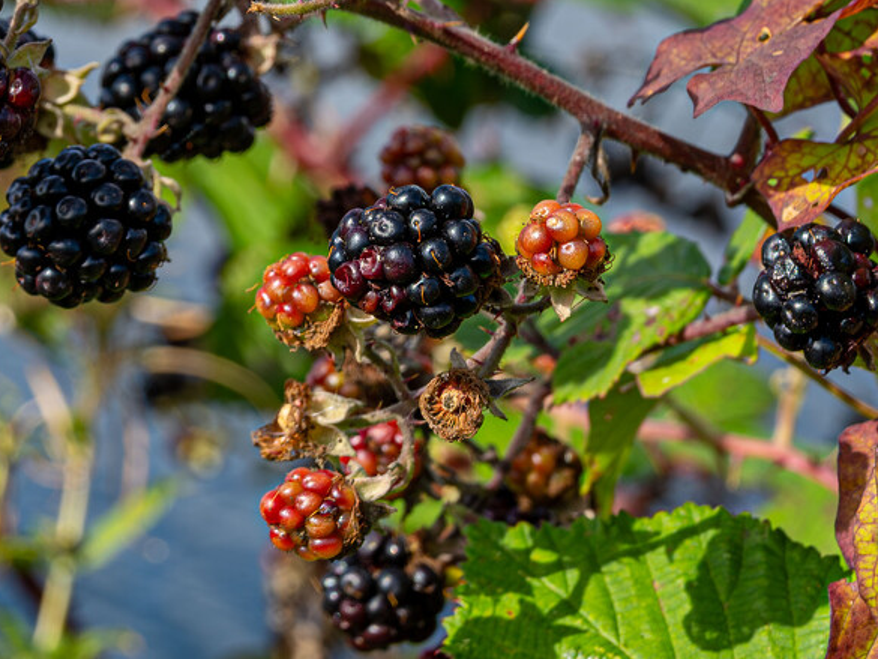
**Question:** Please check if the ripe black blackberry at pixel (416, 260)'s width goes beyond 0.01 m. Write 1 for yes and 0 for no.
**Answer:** 1

